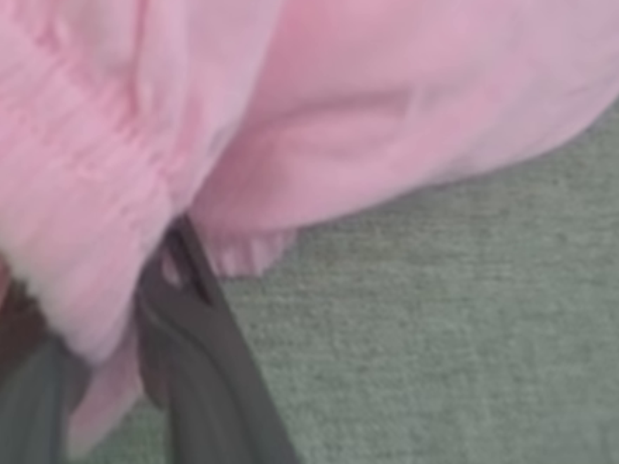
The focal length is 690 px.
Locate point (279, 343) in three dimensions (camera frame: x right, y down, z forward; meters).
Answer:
(-0.005, 0.016, 0.104)

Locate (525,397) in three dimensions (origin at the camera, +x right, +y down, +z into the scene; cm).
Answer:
(3.1, 2.4, 12.2)

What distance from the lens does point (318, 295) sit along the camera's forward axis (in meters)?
0.109

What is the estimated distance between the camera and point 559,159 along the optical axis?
0.438 ft

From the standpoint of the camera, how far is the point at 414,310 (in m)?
0.115

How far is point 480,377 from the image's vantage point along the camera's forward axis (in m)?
0.119

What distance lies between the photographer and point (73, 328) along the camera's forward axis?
7.4 cm

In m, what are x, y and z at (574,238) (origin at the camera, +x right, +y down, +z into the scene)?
(0.041, 0.000, 0.132)

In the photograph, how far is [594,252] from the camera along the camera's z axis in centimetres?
13.3

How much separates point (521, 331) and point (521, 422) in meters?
0.014

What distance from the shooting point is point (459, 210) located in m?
0.122

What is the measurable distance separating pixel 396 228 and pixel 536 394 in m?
0.033

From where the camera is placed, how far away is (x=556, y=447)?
0.123m

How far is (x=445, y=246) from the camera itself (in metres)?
0.120
